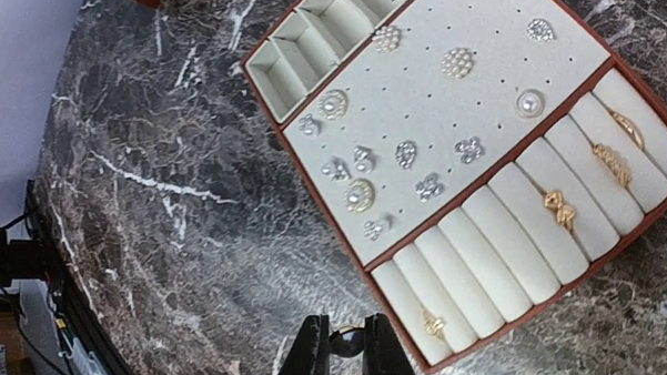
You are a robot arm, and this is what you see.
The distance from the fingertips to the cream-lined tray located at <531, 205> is 4in.
